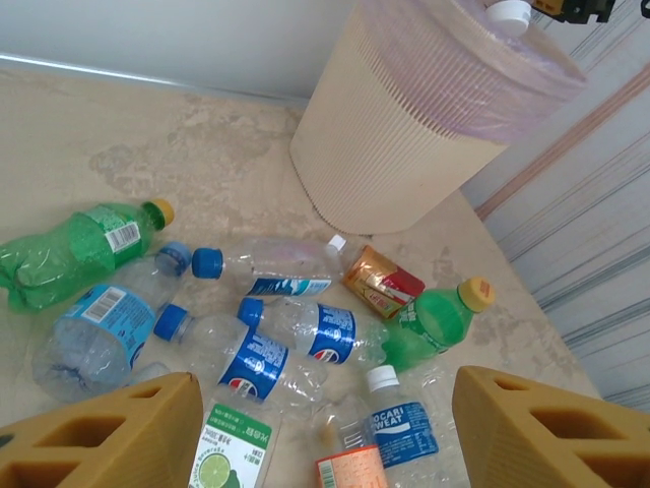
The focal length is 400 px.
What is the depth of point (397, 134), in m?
0.43
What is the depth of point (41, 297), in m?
0.29
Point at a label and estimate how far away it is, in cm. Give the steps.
Pixel: (402, 429)
Edge pixels: (377, 441), (430, 425)
Span in the image = √((430 − 377)² + (441 − 425)²) = 55 px
Real span ≈ 5.3 cm
Distance from the camera = focal length × real span ÷ span in the image = 400 × 5.3 ÷ 55 = 38.5 cm
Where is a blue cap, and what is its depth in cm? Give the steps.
Pixel: (206, 259)
Edge pixels: (192, 263), (222, 263)
Span in the image = 222 − 192 = 30 px
Real span ≈ 2.9 cm
Distance from the camera = focal length × real span ÷ span in the image = 400 × 2.9 ÷ 30 = 38.7 cm
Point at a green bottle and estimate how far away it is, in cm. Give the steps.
Pixel: (432, 324)
Edge pixels: (421, 294), (451, 346)
Span in the image = √((451 − 421)² + (346 − 294)²) = 60 px
Real span ≈ 5.8 cm
Distance from the camera = focal length × real span ÷ span in the image = 400 × 5.8 ÷ 60 = 38.7 cm
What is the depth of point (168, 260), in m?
0.38
